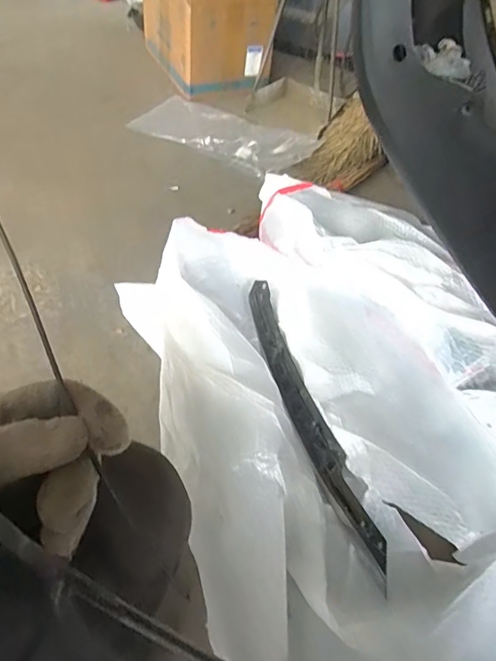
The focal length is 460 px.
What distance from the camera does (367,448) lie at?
76.8cm

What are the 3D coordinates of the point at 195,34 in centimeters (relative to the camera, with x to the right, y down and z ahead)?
(-17.3, -98.4, 151.9)

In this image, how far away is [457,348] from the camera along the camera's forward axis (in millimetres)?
897

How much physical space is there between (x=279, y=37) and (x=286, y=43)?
1.70 inches

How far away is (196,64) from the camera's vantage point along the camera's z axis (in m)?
1.622

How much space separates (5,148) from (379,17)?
48.18 inches

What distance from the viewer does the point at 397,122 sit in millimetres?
624

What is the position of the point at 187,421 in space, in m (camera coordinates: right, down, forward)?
(-0.102, 0.154, 0.771)

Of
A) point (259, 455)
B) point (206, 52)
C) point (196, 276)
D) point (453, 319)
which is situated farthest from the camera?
point (206, 52)

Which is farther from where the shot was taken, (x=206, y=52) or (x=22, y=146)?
(x=206, y=52)

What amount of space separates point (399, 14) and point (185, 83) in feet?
4.181

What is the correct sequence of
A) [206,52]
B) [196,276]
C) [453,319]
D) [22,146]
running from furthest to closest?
1. [206,52]
2. [22,146]
3. [196,276]
4. [453,319]

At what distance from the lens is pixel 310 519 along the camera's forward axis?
71.5 cm

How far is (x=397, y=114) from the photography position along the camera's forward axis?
2.027 ft

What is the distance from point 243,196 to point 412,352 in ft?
2.134

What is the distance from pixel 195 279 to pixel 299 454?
45.3 cm

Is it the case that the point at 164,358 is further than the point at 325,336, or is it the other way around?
the point at 325,336

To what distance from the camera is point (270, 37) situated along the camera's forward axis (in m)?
1.596

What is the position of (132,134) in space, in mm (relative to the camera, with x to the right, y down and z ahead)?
(-374, -635, 1485)

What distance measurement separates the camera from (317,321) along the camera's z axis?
36.98 inches

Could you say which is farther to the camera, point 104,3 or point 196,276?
point 104,3

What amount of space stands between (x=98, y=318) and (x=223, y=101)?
107.6cm

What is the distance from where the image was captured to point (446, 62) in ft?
2.163
